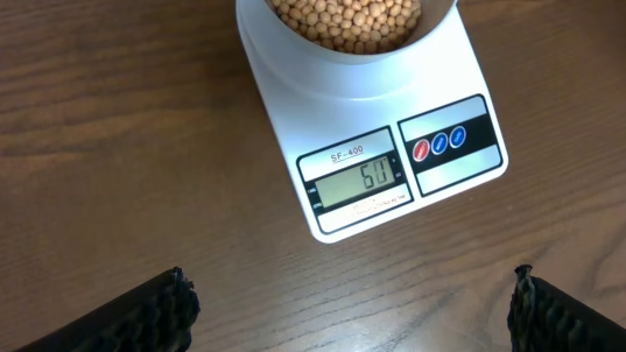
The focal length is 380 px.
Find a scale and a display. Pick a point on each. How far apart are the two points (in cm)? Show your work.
Scale: pixel (385, 124), depth: about 25.8 cm
Display: pixel (367, 176), depth: about 25.7 cm
Offset in the image plane: about 3.8 cm
Depth offset = 25.8 - 25.7 = 0.1 cm
Straight-line distance = sqrt(offset in the image plane^2 + depth offset^2) = sqrt(3.8^2 + 0.1^2) = 3.8 cm
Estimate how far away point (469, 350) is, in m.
0.28
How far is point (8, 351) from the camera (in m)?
0.23
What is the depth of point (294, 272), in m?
0.26
